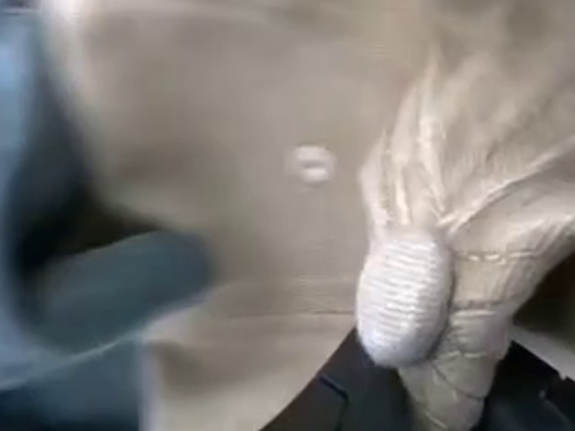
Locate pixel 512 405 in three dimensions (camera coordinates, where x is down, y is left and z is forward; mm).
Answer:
(21, -25, 65)

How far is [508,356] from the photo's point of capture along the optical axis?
0.077 meters

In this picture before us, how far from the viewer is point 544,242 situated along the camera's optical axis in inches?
2.97

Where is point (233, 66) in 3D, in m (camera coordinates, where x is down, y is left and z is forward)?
(-0.036, 0.013, 0.151)

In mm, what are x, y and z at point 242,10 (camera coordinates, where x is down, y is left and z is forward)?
(-49, 10, 147)

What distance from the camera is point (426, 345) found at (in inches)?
3.01

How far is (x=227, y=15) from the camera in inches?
5.82

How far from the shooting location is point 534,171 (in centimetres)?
8.4

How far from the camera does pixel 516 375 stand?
0.072 metres

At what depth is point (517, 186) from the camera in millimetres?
83

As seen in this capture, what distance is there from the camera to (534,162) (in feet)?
0.280

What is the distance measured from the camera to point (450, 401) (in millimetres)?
75
